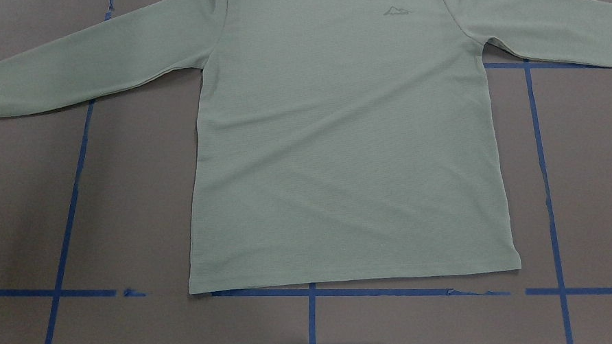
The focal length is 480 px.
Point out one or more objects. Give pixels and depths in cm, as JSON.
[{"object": "green long-sleeve shirt", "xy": [346, 135], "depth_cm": 85.2}]
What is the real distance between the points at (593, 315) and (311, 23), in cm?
68.8
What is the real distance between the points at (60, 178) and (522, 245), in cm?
78.3
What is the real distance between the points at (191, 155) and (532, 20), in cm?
69.1
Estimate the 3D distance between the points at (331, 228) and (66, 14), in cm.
65.7
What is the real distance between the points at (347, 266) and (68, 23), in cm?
69.8
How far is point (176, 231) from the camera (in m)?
0.791
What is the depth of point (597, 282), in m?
0.765
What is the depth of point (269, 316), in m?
0.742
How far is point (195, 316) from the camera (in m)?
0.739
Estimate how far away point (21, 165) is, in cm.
82.4
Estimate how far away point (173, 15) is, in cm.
93.2
